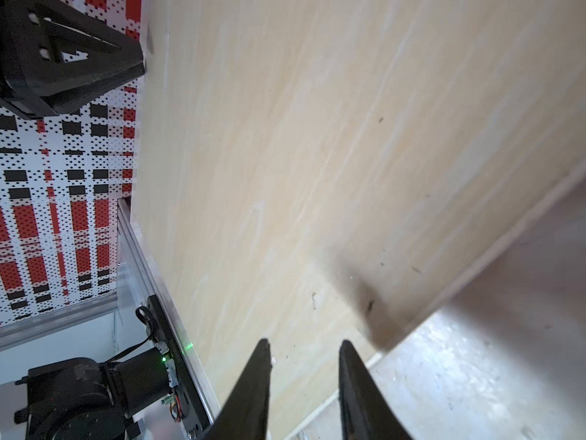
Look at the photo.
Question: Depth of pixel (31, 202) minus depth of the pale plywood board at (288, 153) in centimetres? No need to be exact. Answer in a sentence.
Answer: That's about 29cm.

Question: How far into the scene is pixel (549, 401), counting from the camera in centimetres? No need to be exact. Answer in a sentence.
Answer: The camera is 9cm from pixel (549, 401).

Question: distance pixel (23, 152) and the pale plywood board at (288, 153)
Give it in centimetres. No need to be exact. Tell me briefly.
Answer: Around 47cm.

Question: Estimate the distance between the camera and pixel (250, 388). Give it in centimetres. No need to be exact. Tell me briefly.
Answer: Approximately 7cm.

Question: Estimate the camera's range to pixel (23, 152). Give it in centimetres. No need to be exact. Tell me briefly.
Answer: 37cm.

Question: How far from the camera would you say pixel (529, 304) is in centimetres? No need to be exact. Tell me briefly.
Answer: Around 9cm.

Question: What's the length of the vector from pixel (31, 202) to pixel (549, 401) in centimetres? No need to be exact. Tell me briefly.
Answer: About 63cm.

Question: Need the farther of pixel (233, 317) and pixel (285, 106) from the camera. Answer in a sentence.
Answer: Pixel (233, 317) is the farther one.

